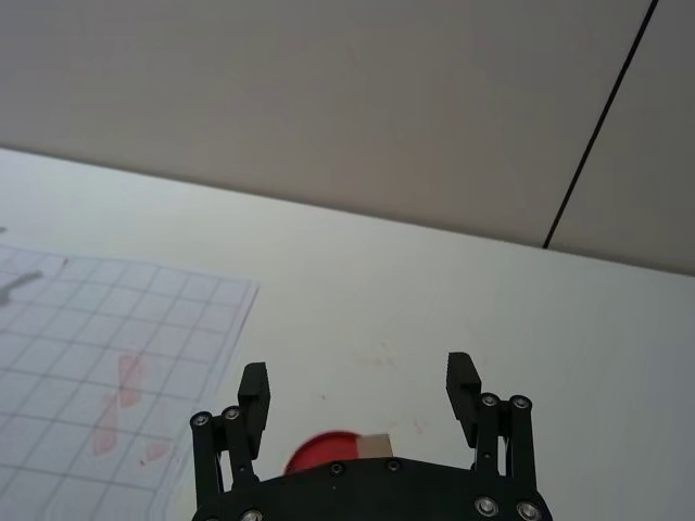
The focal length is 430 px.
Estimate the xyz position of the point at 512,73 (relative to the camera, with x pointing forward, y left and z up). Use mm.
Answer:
(345, -135, 152)

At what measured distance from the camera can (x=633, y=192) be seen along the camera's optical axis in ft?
1.274

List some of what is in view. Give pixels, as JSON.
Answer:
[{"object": "stamp", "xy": [376, 443]}]

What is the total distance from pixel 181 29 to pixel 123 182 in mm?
180

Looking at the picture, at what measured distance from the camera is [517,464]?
132mm

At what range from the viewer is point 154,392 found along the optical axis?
0.291 metres

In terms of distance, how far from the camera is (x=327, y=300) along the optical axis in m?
0.370

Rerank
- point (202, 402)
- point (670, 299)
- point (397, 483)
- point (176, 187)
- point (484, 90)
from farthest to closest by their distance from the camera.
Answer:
point (176, 187) > point (670, 299) > point (484, 90) > point (202, 402) > point (397, 483)

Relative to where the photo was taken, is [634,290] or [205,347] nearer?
[205,347]

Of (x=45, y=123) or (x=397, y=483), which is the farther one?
(x=45, y=123)

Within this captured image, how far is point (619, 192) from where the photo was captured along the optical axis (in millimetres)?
391

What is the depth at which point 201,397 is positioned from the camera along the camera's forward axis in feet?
0.954

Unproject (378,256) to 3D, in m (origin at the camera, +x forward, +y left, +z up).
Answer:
(0.414, -0.032, 0.004)

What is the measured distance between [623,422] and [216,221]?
1.269ft

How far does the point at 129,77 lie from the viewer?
0.422m

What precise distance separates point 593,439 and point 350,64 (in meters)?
0.345

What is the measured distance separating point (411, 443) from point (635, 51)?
0.328 meters

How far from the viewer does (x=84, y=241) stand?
1.309ft
